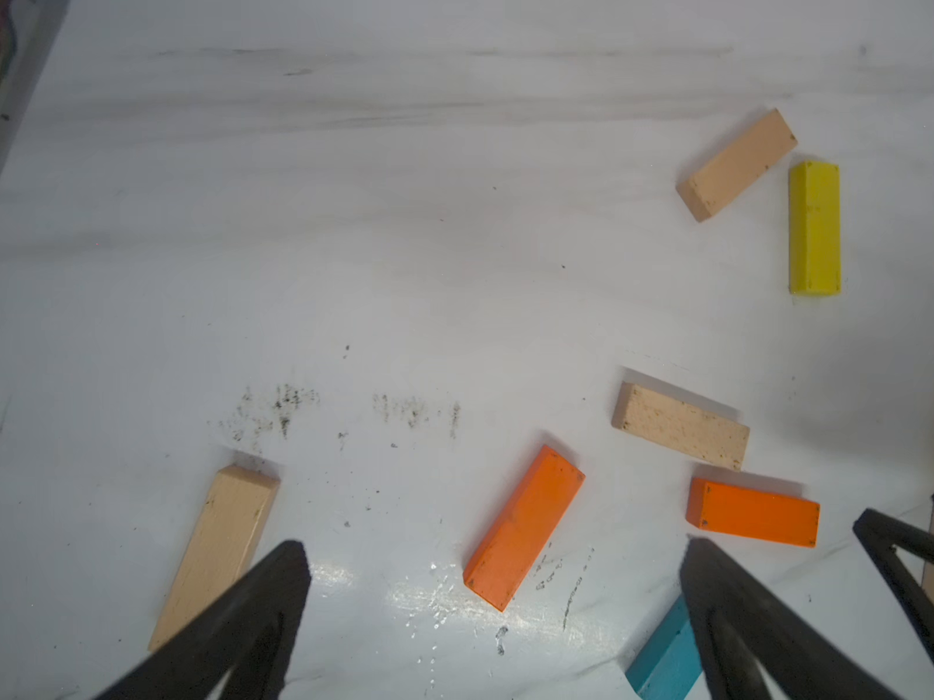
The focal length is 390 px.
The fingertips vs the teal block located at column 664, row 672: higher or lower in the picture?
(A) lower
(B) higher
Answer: B
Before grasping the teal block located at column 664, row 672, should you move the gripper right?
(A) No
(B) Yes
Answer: B
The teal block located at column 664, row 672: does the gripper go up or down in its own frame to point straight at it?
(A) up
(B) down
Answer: B
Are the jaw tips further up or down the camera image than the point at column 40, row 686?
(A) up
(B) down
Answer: A
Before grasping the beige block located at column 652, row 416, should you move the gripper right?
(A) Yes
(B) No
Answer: A
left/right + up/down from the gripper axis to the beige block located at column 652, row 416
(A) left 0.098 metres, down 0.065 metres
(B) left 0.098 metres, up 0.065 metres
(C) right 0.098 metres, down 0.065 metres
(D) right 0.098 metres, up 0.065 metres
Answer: C
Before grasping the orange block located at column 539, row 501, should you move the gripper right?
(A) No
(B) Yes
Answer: B
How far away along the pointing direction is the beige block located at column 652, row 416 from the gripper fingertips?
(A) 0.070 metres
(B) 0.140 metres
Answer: B
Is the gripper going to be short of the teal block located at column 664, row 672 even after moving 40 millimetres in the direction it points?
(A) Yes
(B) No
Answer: A
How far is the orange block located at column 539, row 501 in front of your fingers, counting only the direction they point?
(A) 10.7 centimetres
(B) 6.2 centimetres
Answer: A
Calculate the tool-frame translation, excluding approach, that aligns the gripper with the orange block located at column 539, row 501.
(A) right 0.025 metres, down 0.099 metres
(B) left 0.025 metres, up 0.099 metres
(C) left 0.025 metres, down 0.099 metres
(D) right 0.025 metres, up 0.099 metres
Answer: A
